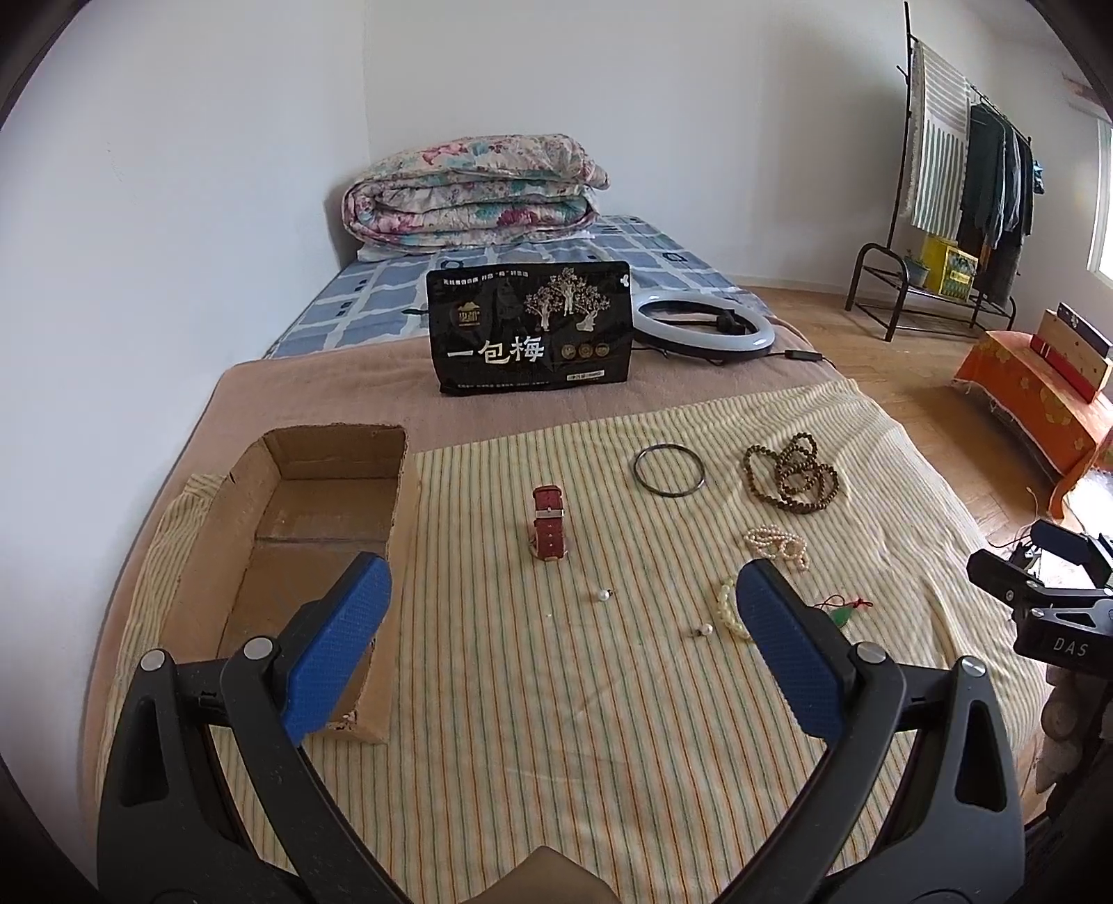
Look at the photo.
Query: What is the real-world size of the black snack bag at its longest?
Result: 233 mm
Query: How wide is the black snack bag, so I know how far to open the claw?
Result: 149 mm
Query: Seen from the camera, which is farther off, the folded quilt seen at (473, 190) or the red watch strap?
Result: The folded quilt
Query: Which is the more faraway one, the open cardboard box or the black snack bag?
Result: The black snack bag
